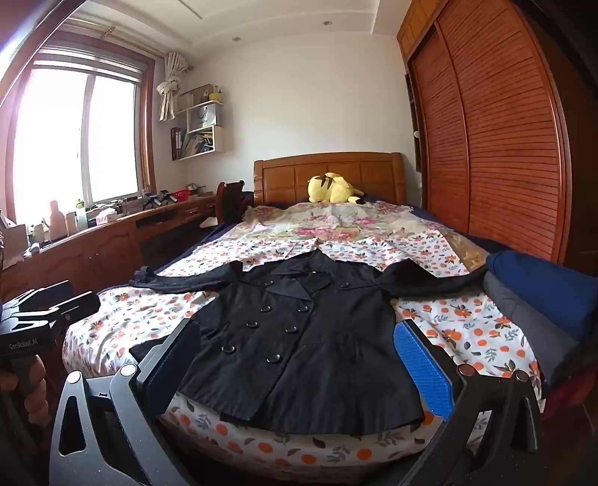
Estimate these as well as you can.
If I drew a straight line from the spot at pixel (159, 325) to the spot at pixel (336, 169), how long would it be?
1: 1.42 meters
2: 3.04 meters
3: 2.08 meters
3: 2.08 meters
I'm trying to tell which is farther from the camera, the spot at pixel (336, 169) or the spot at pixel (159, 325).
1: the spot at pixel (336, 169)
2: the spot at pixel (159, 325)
1: the spot at pixel (336, 169)
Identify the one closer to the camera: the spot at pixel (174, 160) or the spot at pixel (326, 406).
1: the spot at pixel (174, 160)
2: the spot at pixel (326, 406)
2: the spot at pixel (326, 406)
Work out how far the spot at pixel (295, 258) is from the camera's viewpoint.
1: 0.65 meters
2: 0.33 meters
1: 0.65 meters
